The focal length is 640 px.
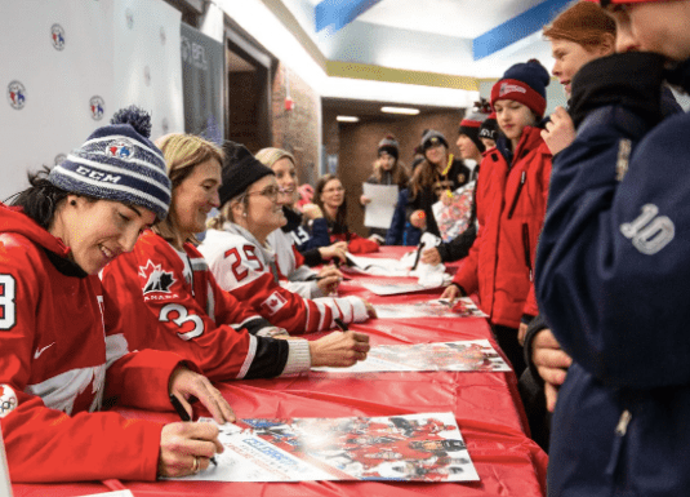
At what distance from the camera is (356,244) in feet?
15.3

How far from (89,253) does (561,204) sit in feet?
3.11

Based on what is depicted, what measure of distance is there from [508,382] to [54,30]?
2.15 meters

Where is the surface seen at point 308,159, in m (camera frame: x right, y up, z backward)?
(-0.48, 1.19, -8.55)

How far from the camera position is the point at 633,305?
1.71ft

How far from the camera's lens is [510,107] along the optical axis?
8.09 feet

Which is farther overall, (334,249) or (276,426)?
(334,249)

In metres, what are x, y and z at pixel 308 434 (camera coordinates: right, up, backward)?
(-0.07, -0.34, -1.19)

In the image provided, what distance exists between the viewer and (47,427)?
3.10 feet

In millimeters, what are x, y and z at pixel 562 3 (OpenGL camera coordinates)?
(3010, 3387, -8880)

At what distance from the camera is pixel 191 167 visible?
6.15ft

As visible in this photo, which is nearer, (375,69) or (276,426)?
(276,426)

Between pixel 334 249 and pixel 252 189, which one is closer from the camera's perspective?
pixel 252 189

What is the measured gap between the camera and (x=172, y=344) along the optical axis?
5.33 ft

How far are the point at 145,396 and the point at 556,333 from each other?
0.99 metres

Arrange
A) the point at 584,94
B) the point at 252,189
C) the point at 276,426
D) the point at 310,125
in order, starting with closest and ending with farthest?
the point at 584,94, the point at 276,426, the point at 252,189, the point at 310,125

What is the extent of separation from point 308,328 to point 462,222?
190cm

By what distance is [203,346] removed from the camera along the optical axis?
1548 millimetres

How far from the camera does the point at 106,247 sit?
1258 mm

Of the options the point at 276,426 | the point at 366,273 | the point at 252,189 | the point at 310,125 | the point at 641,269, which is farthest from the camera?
the point at 310,125

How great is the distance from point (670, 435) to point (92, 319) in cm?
110

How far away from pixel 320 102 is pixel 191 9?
552 centimetres

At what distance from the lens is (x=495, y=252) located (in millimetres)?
2444
